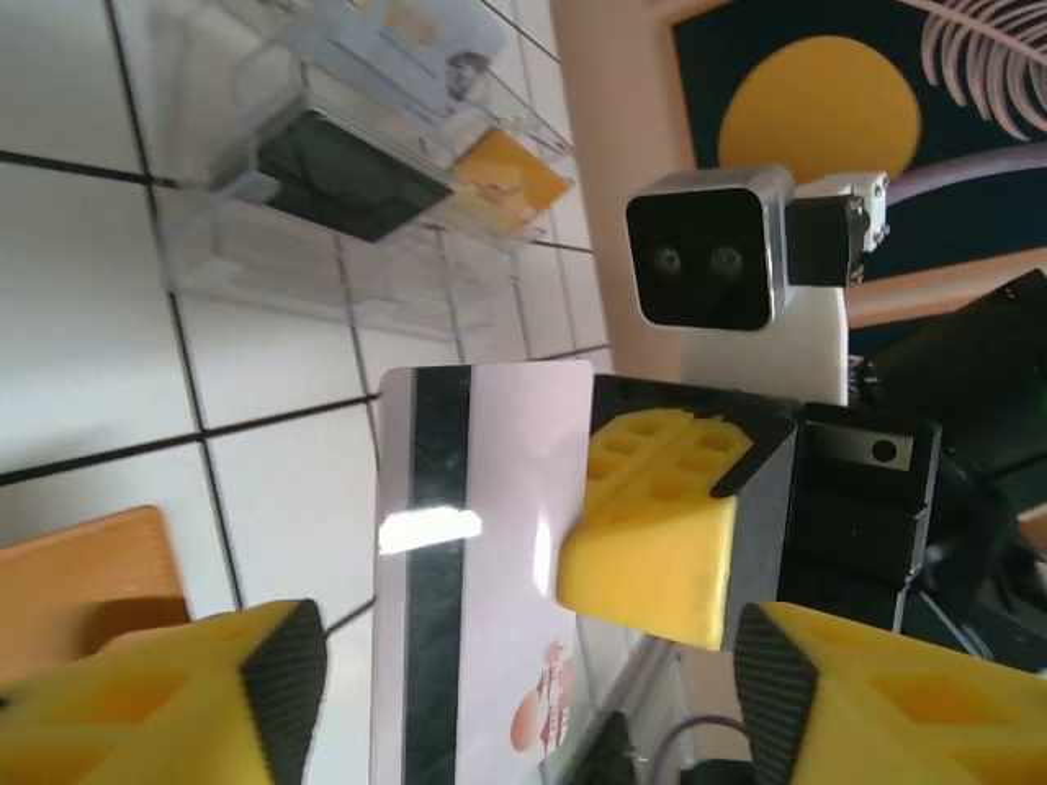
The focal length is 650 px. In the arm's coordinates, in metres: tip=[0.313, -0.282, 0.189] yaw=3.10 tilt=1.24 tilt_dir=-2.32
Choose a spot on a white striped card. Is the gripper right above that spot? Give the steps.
White striped card: at (475, 556)
Going straight down, the gripper lands at: (402, 630)
Error right in the picture ≈ 0.010 m
Error up in the picture ≈ 0.012 m
Picture right, in the arm's axes = (cos(yaw), sin(yaw)) = (cos(3.10), sin(3.10)) = (-0.999, 0.042)
Picture up, in the arm's axes = (-sin(yaw), cos(yaw)) = (-0.042, -0.999)
Move = error right × picture right + error up × picture up = 0.010 × (-0.999, 0.042) + 0.012 × (-0.042, -0.999) = (-0.010, -0.012) m
New position = tip + move = (0.313, -0.282) + (-0.010, -0.012) = (0.303, -0.294) m
Distance to move = √((-0.010)² + (-0.012)²) = 0.016 m
Lined up (within 0.02 m)? 0.016 < 0.02, so yes
